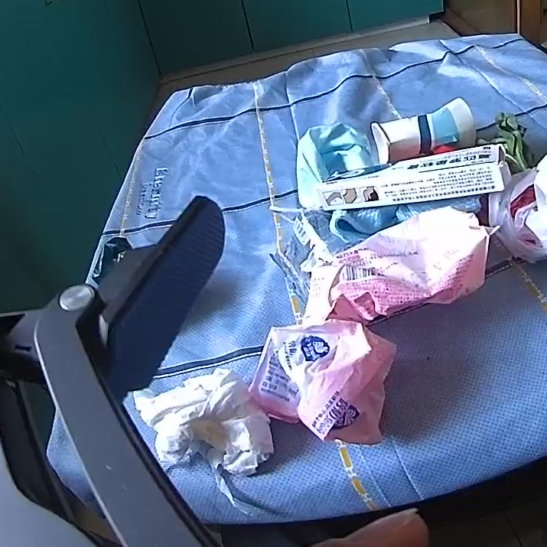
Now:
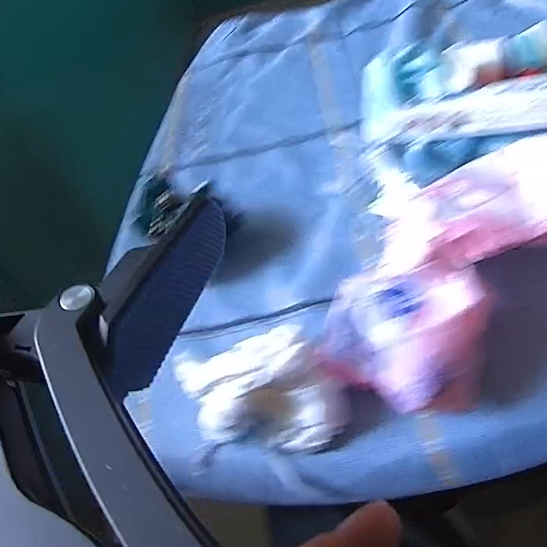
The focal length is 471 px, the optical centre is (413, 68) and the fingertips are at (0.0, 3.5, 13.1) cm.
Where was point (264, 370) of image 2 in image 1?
[204, 402]
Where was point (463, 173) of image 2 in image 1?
[378, 238]
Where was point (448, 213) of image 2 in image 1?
[360, 274]
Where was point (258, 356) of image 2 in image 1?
[200, 391]
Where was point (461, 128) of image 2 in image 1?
[378, 199]
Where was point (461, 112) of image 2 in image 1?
[377, 185]
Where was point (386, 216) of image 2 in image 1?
[313, 274]
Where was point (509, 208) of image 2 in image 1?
[412, 270]
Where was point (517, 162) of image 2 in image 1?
[425, 229]
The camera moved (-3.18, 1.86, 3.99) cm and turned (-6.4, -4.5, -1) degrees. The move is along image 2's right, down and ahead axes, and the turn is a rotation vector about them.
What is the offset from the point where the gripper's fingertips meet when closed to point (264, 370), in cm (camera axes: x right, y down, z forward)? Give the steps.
In image 1: (204, 402)
Lens distortion: too large to triangulate
Estimated depth: about 17.2 cm
Right of the camera: about -6.7 cm
Down from the camera: about 13.5 cm
Offset = (right, down, depth) - fingertips = (-6.7, 13.5, 17.2) - (0.0, 3.5, 13.1) = (-6.7, 10.0, 4.1) cm
If I closed now, would that point be between the fingertips? no
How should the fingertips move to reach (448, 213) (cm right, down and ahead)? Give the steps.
In image 1: (360, 274)
Lens distortion: too large to triangulate
Estimated depth: about 21.2 cm
Right of the camera: about 1.7 cm
Down from the camera: about 6.8 cm
Offset = (right, down, depth) - fingertips = (1.7, 6.8, 21.2) - (0.0, 3.5, 13.1) = (1.7, 3.3, 8.1) cm
If I closed now, would that point be between the fingertips? no
